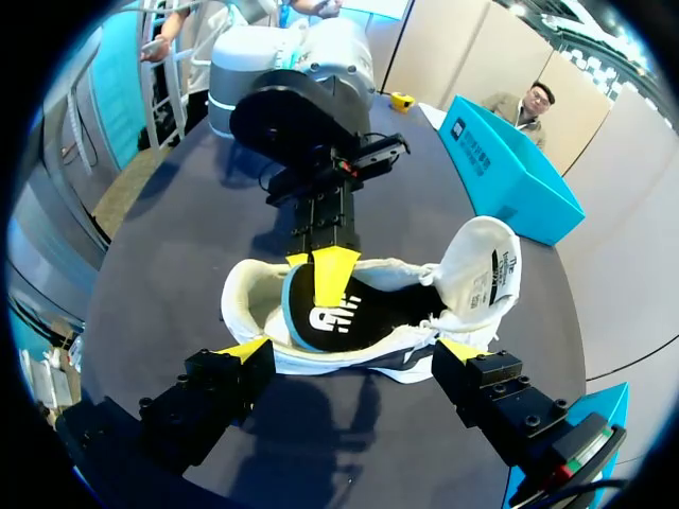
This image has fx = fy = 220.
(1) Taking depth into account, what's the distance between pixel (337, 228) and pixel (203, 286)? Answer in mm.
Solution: around 188 millimeters
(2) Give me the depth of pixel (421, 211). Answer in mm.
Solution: around 349 millimeters
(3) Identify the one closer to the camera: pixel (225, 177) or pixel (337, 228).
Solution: pixel (337, 228)
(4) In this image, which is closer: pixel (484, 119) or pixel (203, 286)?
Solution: pixel (203, 286)
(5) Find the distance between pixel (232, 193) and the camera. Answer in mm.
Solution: around 287 millimeters
